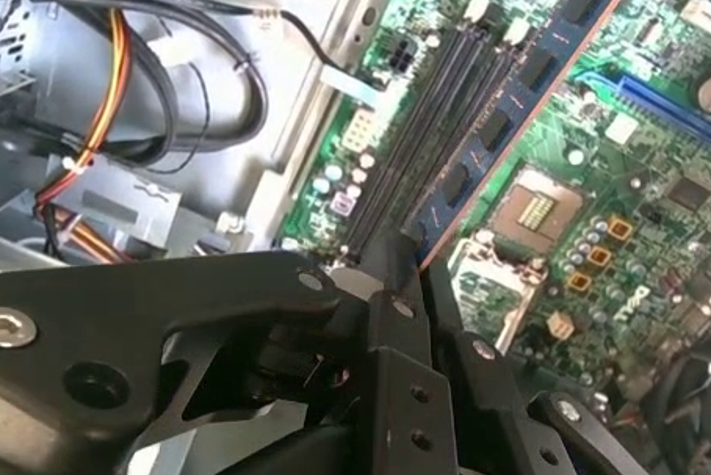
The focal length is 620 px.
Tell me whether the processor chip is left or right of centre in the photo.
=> right
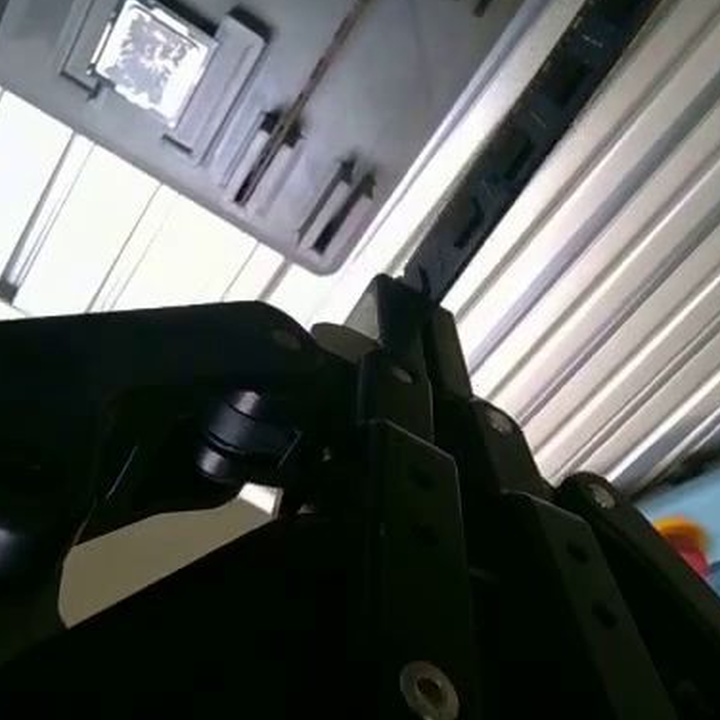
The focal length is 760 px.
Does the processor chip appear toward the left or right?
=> left
